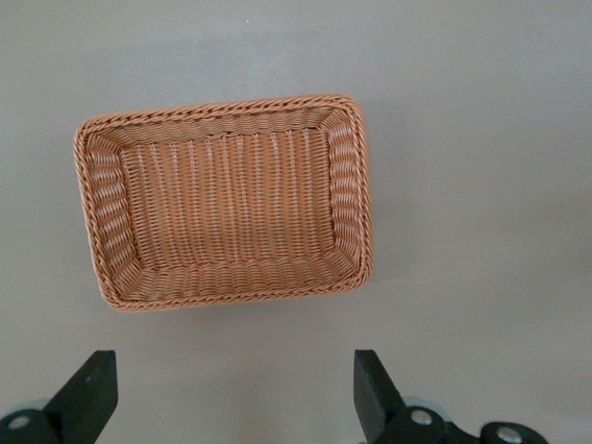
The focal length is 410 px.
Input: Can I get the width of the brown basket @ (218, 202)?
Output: approx. 13.2 inches
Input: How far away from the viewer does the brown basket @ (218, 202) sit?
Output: approx. 21.2 inches
